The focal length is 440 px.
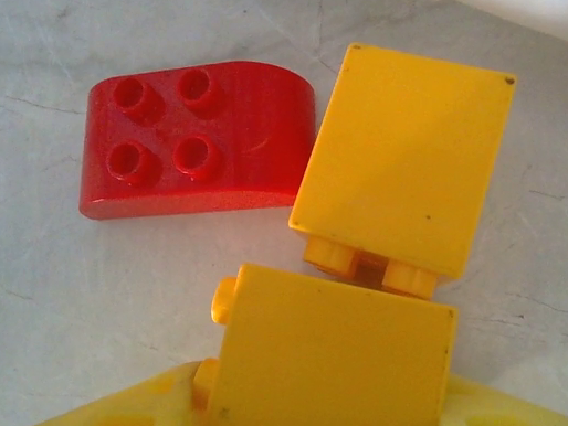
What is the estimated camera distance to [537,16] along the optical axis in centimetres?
8.0

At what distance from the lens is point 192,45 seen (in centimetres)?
13.0

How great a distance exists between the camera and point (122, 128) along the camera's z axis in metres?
0.10

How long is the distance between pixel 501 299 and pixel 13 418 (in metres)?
0.13

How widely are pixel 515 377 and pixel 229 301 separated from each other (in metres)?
0.07

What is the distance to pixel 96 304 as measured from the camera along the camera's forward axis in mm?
119

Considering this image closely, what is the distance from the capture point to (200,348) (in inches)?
4.33

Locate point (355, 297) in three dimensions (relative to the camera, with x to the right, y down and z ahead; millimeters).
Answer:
(12, 15, 74)

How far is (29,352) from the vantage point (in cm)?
12.0

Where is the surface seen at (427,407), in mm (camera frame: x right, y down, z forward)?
(23, 32, 68)

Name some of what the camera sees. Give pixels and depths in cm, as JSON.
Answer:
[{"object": "yellow lego", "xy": [330, 385], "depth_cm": 7.1}]

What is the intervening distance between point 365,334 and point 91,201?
74mm

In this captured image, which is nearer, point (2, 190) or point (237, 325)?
point (237, 325)

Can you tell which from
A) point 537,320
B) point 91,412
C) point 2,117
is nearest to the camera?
point 91,412

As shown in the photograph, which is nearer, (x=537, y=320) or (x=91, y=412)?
(x=91, y=412)

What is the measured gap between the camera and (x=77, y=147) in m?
0.13

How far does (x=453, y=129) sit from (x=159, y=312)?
8.4 centimetres

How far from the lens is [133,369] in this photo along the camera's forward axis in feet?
0.37
